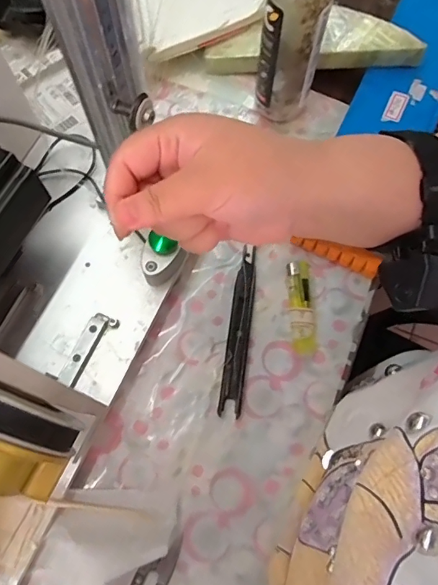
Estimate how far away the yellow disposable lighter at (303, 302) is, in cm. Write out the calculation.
Edges: (295, 261), (306, 355)
Real span ~ 8.1 cm
Apparent span = sqrt((306 - 295)**2 + (355 - 261)**2) = 95 px
Focal length ~ 460 px
Depth = focal length * real span / apparent span = 460 * 8.1 / 95 = 39.2 cm
